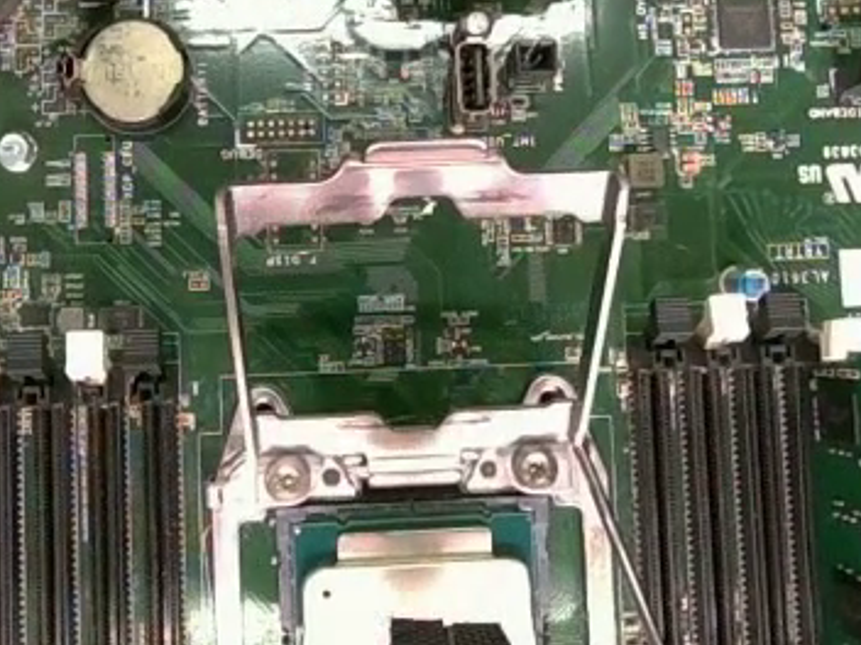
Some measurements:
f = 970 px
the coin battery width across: 2.4 cm
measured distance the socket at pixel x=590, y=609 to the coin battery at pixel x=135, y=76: 13.4 cm
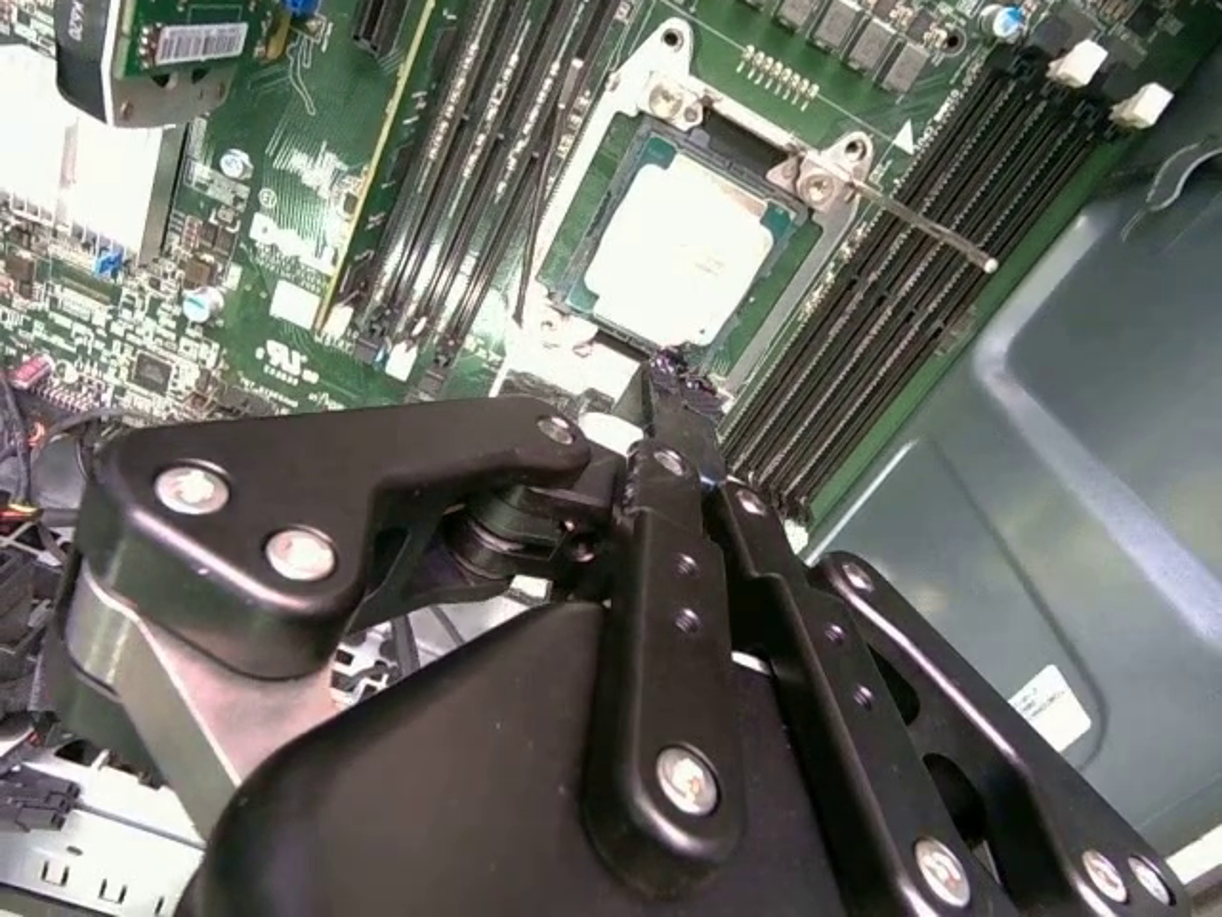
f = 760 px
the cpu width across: 4.3 cm
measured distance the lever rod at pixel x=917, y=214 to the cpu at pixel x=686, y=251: 6.3 cm
